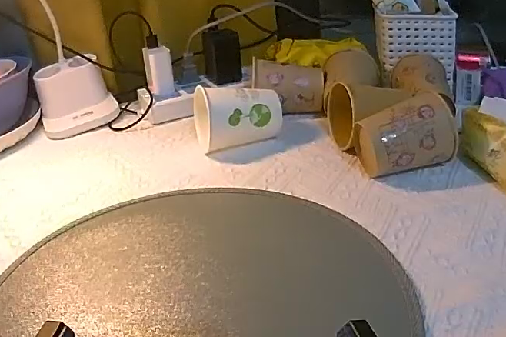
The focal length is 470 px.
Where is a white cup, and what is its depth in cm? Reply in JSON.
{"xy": [231, 116], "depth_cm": 47.0}
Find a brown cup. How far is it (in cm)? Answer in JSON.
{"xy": [410, 134], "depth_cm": 38.7}
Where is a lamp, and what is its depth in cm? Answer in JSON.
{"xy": [77, 102], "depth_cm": 60.9}
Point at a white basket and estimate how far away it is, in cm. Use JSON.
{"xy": [401, 33], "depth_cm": 51.0}
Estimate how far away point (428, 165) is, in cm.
40.6
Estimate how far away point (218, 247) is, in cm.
36.5
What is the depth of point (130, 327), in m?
0.30
